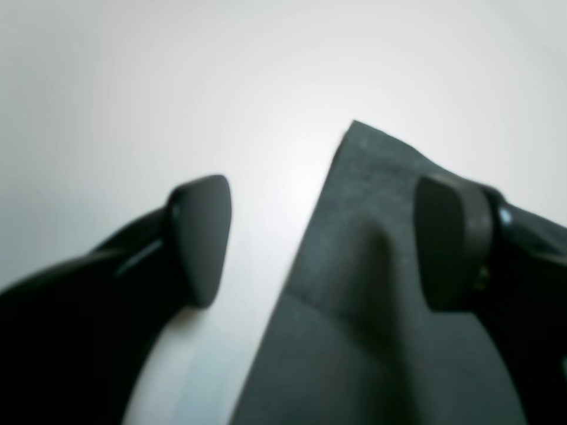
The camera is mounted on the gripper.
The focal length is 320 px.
[request] Let me know the depth of the spot at 207,260.
[reply] Approx. 9.0 cm
[request] closest to cam between the spot at 279,283 and the spot at 340,98?
[reply] The spot at 279,283
[request] Out of the spot at 470,398 and the spot at 380,78, which one is the farther away?
[reply] The spot at 380,78
